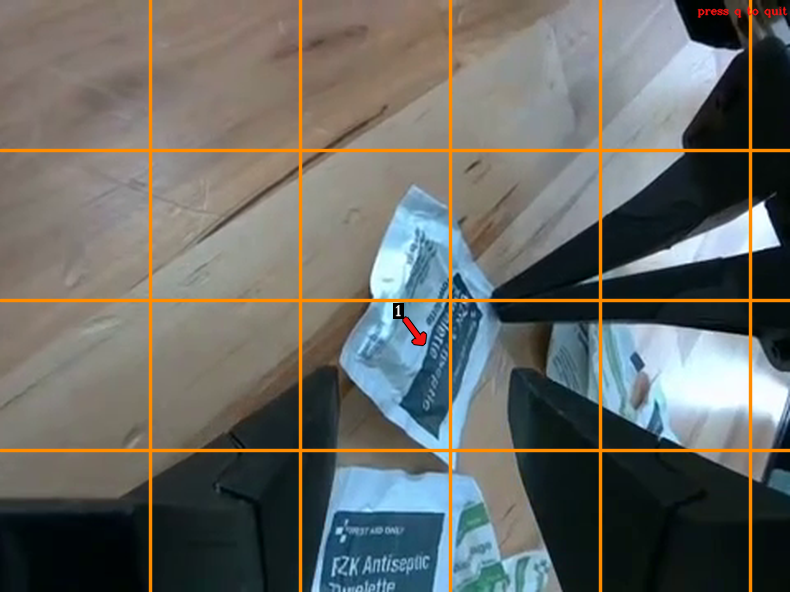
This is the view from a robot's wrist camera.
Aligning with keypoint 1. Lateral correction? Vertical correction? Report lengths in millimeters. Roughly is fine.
right: 2 mm, up: 3 mm
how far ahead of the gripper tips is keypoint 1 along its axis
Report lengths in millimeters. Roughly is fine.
18 mm
